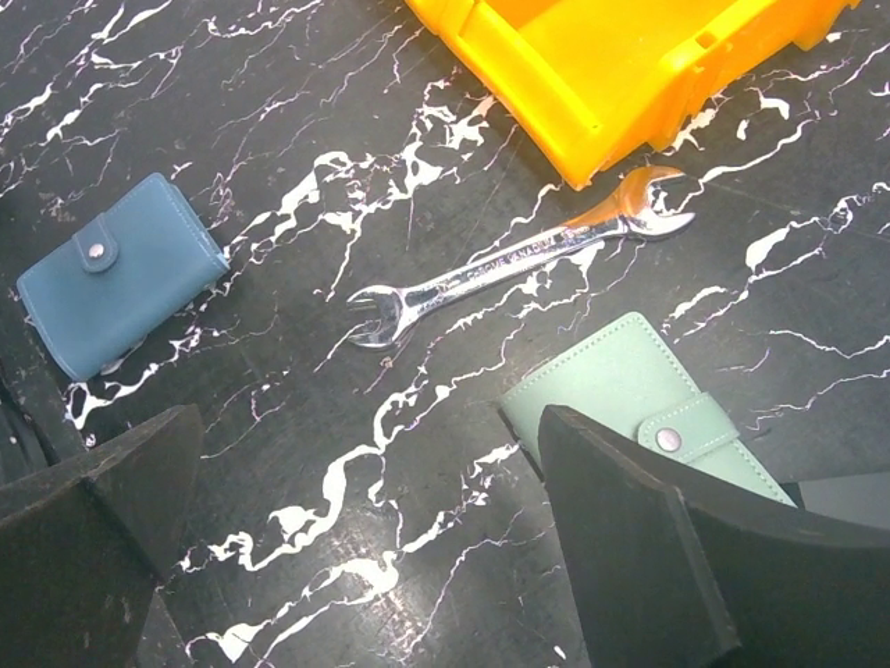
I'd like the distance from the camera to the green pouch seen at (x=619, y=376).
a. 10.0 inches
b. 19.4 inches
a. 10.0 inches
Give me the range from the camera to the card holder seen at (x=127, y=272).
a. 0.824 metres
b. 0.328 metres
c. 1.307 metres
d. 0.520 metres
b. 0.328 metres
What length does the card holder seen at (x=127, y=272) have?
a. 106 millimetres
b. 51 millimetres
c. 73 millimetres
a. 106 millimetres
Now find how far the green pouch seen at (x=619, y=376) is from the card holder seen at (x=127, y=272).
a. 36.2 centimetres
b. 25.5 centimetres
b. 25.5 centimetres
